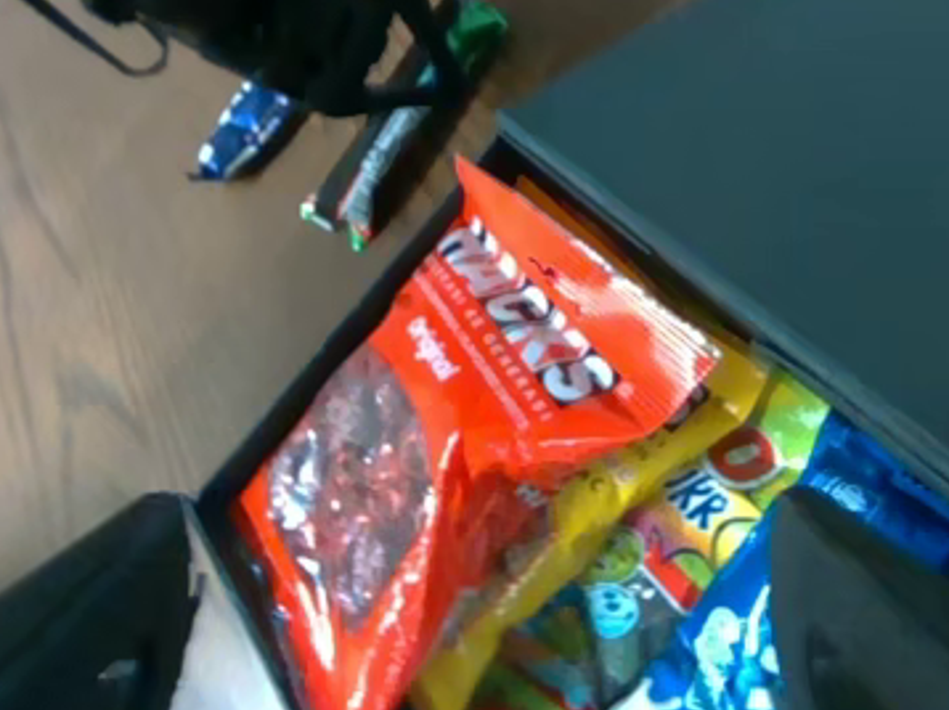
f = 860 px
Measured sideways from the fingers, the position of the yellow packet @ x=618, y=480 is 4.6 cm right.
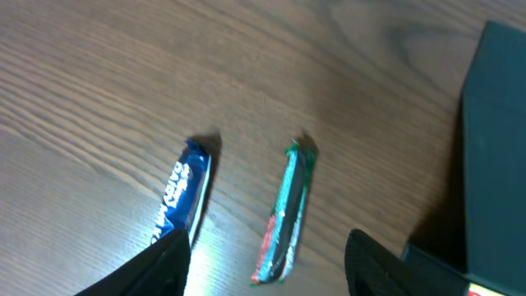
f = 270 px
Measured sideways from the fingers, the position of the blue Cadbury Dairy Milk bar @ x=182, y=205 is 7.6 cm left.
